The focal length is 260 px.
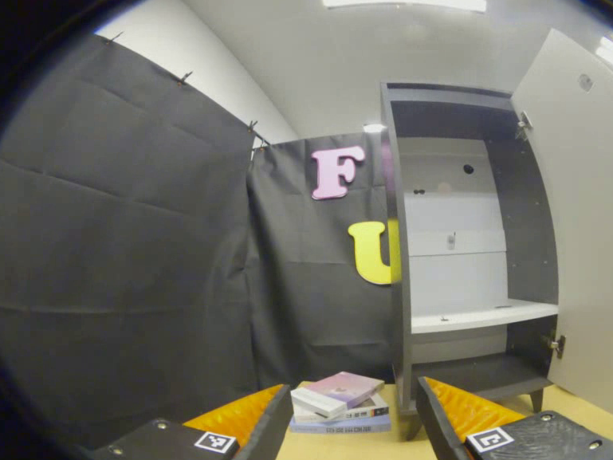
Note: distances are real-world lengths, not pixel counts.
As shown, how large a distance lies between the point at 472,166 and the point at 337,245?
703 millimetres

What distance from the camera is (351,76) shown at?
86.92 inches

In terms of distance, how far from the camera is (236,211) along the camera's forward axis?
50.01 inches

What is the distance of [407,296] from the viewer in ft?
1.428

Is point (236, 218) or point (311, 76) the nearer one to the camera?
point (236, 218)

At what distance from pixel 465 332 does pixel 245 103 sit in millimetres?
2481

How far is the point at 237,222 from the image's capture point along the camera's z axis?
1.263 meters

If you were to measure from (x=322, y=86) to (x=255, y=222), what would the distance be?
2119mm

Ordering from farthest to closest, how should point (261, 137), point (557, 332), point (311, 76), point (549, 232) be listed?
point (311, 76) > point (261, 137) > point (549, 232) > point (557, 332)

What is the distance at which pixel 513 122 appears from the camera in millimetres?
482

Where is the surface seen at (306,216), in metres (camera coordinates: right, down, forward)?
(-0.001, -0.077, 1.271)

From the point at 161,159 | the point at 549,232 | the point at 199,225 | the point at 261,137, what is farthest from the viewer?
the point at 261,137

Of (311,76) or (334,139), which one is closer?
(334,139)

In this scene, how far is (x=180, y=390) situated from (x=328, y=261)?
2.906ft

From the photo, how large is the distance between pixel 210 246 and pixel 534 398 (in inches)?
50.39

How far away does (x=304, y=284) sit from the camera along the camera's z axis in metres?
1.124

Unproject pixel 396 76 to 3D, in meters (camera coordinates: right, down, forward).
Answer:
(0.834, -1.852, 2.077)

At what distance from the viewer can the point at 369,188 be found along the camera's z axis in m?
1.261

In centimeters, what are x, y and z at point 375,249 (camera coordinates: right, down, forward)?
(30.7, 9.7, 111.1)

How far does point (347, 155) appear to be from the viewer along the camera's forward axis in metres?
1.365

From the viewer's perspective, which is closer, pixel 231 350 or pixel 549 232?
pixel 549 232

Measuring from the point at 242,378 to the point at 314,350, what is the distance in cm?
37.0

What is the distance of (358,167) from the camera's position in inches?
52.11
